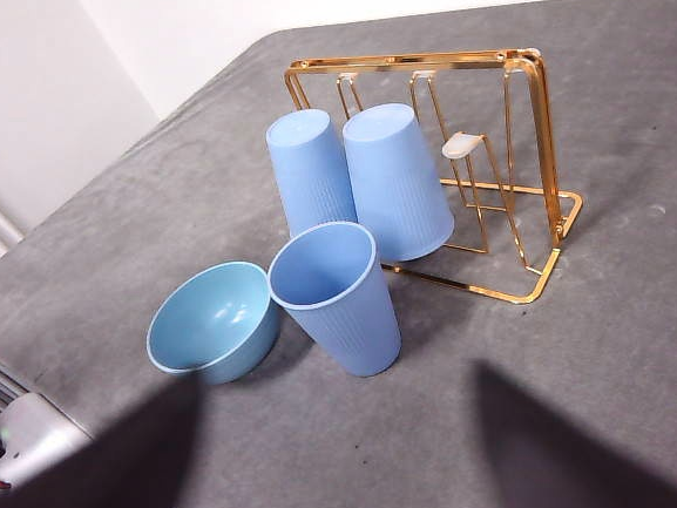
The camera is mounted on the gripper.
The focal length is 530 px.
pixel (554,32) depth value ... 0.683 metres
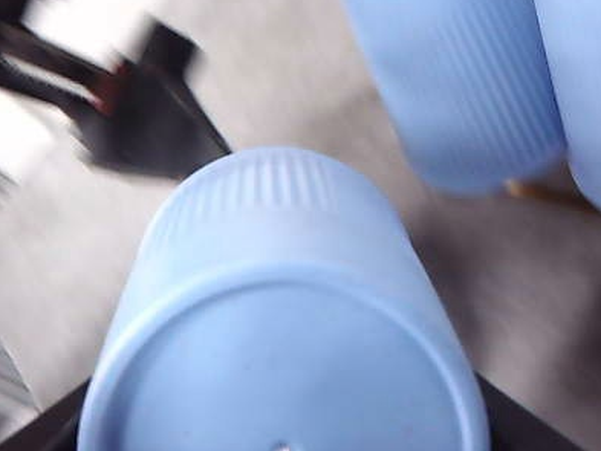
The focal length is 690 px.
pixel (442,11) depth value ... 0.226 metres
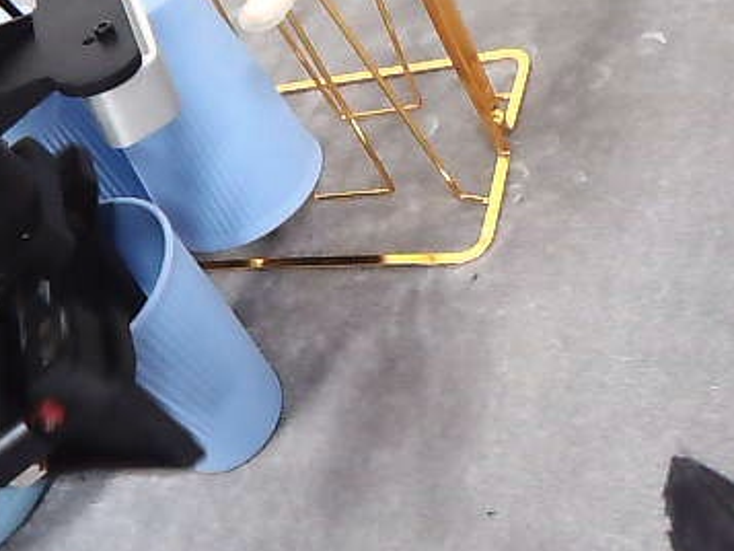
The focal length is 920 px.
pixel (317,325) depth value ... 0.423 metres
